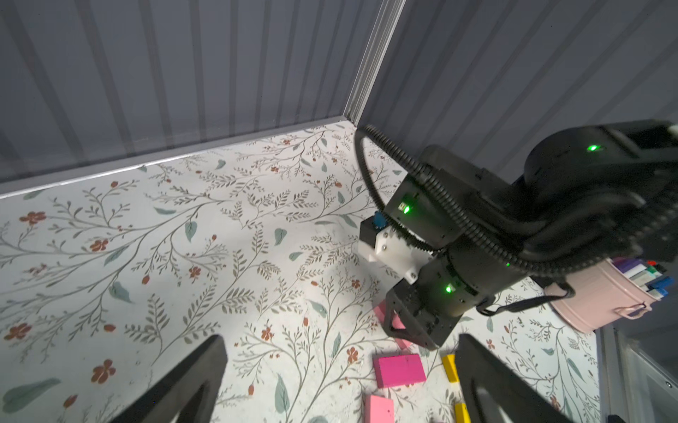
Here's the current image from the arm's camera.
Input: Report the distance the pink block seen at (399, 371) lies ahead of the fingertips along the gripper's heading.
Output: ~10.9 centimetres
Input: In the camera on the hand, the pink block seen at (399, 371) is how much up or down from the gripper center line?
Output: down by 19.9 centimetres
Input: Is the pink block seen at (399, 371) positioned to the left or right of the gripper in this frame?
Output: right
